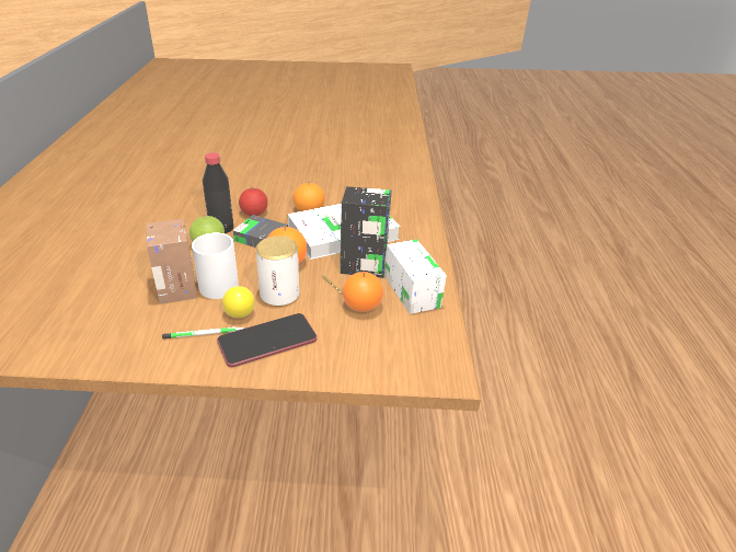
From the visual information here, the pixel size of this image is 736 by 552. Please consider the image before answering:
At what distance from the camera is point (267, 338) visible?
91.0 centimetres

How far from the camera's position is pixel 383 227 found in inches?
39.76

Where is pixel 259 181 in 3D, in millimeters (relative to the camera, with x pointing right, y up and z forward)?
(-281, 244, 1394)

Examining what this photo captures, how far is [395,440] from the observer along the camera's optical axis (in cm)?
176.9

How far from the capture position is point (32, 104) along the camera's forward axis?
4.704ft

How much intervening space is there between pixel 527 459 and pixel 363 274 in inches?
42.77

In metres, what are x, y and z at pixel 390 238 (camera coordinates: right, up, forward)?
(0.047, 0.081, 1.185)

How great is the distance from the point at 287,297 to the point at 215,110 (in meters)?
1.075

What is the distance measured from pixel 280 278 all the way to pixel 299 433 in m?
0.963

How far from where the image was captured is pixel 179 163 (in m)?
1.460

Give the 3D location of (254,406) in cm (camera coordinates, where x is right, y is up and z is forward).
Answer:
(-38.8, -44.7, 184.6)

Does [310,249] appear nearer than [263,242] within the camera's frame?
No

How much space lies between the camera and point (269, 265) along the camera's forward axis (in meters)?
0.936

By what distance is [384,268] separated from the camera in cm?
107.3

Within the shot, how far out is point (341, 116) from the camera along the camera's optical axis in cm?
178.7

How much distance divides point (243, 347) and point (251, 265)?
247mm

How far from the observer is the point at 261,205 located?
1.219 metres

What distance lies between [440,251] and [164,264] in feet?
1.830

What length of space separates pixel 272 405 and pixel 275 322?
3.258 ft
